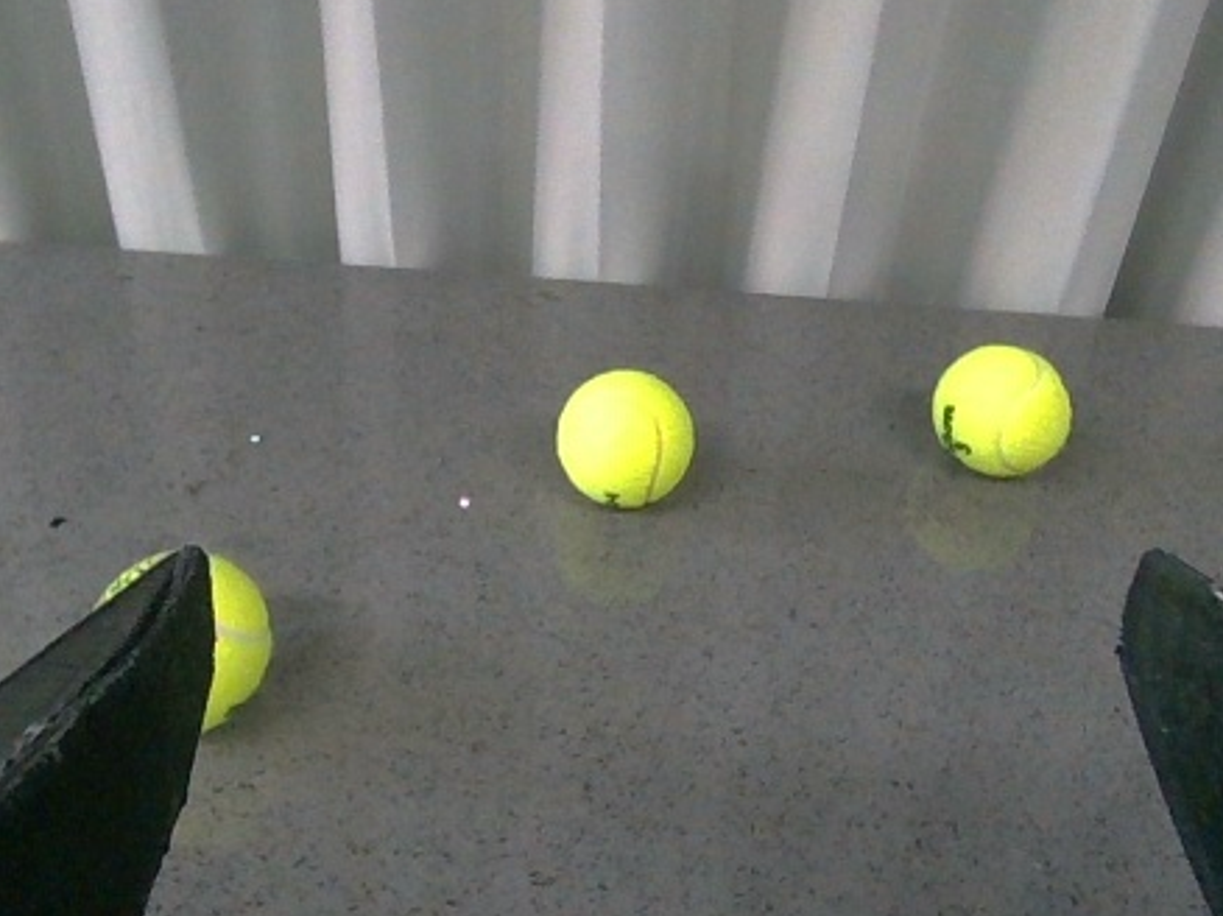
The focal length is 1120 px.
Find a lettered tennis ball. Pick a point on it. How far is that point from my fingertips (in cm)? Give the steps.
Where the fingertips would meet: pixel (654, 597), depth ≈ 10.2 cm
Lettered tennis ball: pixel (624, 423), depth ≈ 52.9 cm
Ahead = object depth - fingertip depth = 52.9 - 10.2 = 42.7 cm
Right of the fingertips ≈ 2.3 cm
Down from the fingertips ≈ 0.7 cm
Distance = √(ahead² + right² + down²) = √(42.7² + 2.3² + 0.7²) = 42.8 cm
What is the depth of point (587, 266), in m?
0.759
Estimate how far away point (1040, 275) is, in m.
0.745
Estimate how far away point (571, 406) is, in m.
0.552
